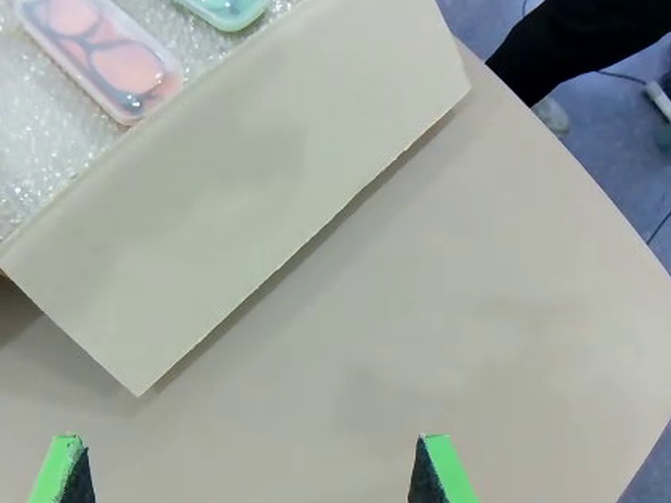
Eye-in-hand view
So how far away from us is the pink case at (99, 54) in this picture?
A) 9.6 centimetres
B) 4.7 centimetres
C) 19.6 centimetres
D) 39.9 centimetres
D) 39.9 centimetres
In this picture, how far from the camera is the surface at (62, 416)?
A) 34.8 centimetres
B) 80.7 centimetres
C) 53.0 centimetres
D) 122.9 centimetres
A) 34.8 centimetres
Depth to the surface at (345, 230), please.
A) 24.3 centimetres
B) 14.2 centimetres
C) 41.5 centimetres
C) 41.5 centimetres
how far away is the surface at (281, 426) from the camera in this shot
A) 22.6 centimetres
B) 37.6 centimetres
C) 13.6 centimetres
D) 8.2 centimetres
B) 37.6 centimetres
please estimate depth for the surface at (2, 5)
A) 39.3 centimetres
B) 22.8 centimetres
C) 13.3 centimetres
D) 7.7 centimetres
A) 39.3 centimetres
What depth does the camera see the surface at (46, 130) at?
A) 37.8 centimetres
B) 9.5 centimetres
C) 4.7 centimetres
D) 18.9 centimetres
A) 37.8 centimetres
